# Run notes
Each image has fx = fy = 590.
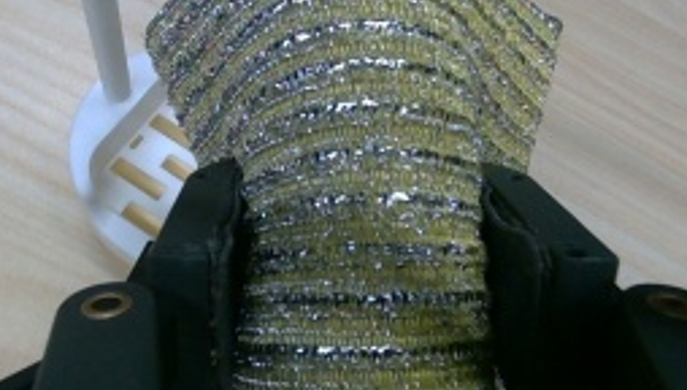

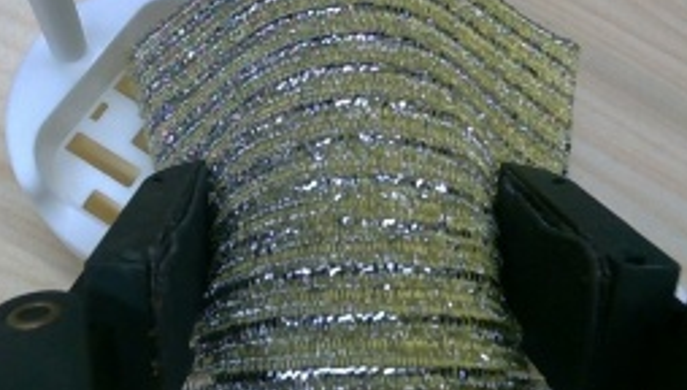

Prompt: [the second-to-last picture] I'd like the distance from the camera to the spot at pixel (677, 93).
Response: Roughly 24.2 centimeters.

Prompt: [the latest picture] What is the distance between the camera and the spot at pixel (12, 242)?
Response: It's 13.1 centimeters away.

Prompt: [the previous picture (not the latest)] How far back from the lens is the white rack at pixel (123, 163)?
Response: Close to 16.4 centimeters.

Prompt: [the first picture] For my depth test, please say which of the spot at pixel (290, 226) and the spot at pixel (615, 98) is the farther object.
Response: Probably the spot at pixel (615, 98).

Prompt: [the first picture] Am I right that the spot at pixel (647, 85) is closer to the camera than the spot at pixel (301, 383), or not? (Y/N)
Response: N

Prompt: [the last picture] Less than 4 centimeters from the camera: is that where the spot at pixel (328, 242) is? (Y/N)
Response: N

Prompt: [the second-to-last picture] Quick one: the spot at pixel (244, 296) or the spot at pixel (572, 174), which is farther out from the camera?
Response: The spot at pixel (572, 174) is deeper.

